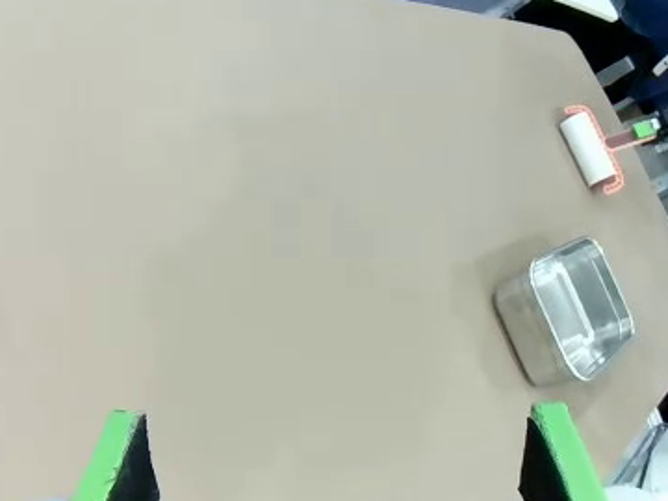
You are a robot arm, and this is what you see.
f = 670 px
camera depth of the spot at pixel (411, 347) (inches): 21.3
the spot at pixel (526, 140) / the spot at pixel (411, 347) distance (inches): 16.2
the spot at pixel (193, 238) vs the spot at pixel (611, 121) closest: spot at pixel (193, 238)
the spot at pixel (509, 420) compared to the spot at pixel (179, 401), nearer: spot at pixel (179, 401)
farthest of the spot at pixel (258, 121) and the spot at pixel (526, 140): spot at pixel (526, 140)
